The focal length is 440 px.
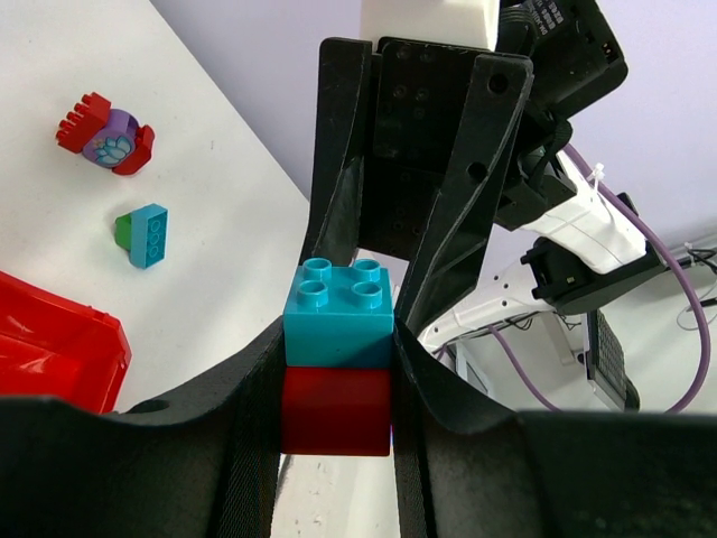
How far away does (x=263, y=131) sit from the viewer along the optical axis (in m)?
0.793

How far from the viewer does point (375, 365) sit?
127 millimetres

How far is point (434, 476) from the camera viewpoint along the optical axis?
6.3 cm

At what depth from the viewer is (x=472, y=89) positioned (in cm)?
15.9

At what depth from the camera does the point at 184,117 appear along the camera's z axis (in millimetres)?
635

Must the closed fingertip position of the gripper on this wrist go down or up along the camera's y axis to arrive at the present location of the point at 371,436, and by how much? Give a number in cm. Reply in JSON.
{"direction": "down", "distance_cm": 2.7}

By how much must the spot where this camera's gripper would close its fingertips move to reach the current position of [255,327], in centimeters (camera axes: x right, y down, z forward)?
(-13.1, 5.8, 44.4)

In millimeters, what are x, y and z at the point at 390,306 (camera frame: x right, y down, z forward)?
(10, 10, 128)

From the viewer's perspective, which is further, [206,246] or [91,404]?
[206,246]

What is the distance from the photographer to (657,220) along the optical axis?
0.794m

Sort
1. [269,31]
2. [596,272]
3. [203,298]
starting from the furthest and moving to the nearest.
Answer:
[269,31] > [203,298] > [596,272]

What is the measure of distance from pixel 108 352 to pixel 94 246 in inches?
5.17

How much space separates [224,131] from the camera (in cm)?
70.1

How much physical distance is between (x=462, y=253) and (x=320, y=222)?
6.1 centimetres

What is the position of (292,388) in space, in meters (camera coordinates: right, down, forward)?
(-0.018, 0.032, 0.121)

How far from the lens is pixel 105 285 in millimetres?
442

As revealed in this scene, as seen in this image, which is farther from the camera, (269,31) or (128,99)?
(269,31)

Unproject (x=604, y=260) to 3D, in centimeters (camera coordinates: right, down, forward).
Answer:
(25.5, -1.2, 44.8)

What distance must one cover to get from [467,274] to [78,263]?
0.397m

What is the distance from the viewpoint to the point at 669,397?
3.909 feet

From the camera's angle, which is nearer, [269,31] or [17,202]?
[17,202]

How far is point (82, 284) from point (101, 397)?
0.407 feet

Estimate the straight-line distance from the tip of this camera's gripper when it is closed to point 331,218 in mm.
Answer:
48

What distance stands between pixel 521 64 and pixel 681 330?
1213mm

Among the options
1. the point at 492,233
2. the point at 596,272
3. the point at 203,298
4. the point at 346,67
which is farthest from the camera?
the point at 492,233

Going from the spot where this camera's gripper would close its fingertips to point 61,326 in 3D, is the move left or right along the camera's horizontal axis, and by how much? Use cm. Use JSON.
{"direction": "left", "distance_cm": 23.0}

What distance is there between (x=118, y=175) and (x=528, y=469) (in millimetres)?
563
